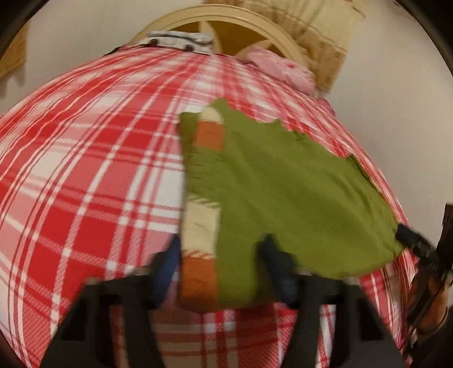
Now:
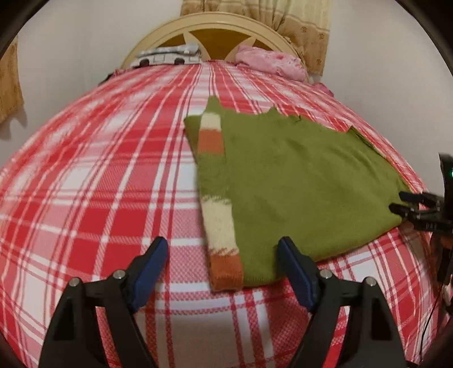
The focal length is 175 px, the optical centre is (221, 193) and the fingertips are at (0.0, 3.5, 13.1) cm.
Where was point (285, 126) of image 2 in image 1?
[287, 140]
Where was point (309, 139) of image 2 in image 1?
[309, 159]
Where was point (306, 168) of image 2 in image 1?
[301, 188]
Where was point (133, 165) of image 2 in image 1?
[110, 161]
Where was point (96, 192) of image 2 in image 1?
[64, 188]
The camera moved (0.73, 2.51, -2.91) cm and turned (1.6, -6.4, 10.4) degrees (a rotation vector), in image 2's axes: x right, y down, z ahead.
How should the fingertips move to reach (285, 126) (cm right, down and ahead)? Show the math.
Same point in image 1: (287, 140)
Lens distortion: too large to triangulate
Estimated depth: about 29.2 cm
Right of the camera: about 12.0 cm
Down from the camera: about -12.5 cm
Offset = (right, down, depth) - fingertips = (12.0, -12.5, 29.2) - (0.0, 3.5, 13.1) = (12.0, -16.0, 16.1) cm
Would the fingertips close on that exact spot? no
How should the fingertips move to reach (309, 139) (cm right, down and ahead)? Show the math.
Same point in image 1: (309, 159)
Lens distortion: too large to triangulate
Estimated depth: about 26.4 cm
Right of the camera: about 15.2 cm
Down from the camera: about -9.2 cm
Offset = (right, down, depth) - fingertips = (15.2, -9.2, 26.4) - (0.0, 3.5, 13.1) = (15.2, -12.7, 13.3) cm
Would the fingertips close on that exact spot? no
